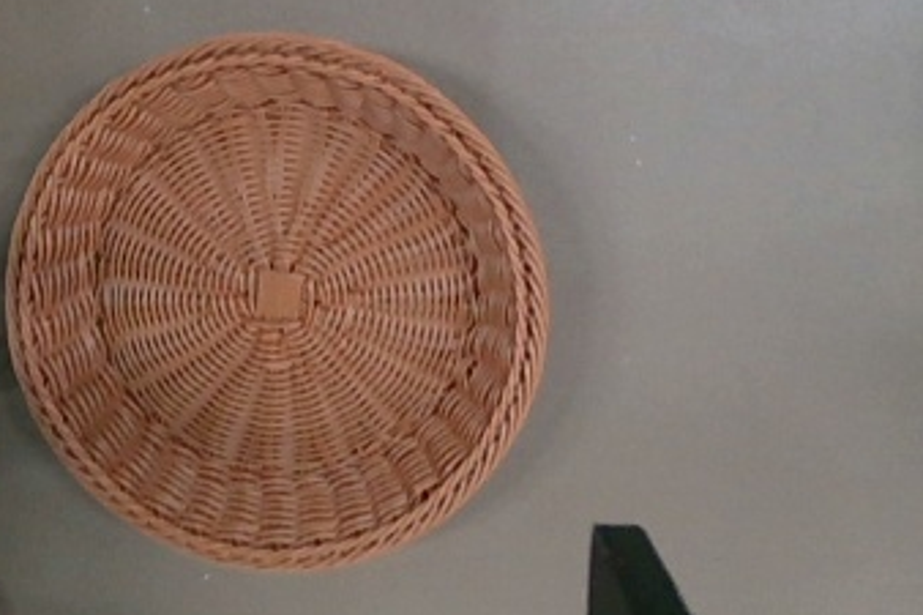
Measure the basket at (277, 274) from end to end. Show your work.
Physical size ≈ 28.8 cm
Opposite edges: (9, 300), (547, 300)
Size in the image = 547 − 9 = 538 px
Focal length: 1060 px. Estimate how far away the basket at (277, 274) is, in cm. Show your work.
Depth = focal length × physical size / size in the image = 1060 × 28.8 / 538 = 56.7 cm
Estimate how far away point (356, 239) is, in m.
0.595
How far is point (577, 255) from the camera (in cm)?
60.6
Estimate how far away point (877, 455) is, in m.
0.610
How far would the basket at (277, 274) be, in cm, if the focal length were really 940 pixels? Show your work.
Depth = focal length × physical size / size in the image = 940 × 28.8 / 538 = 50.3 cm
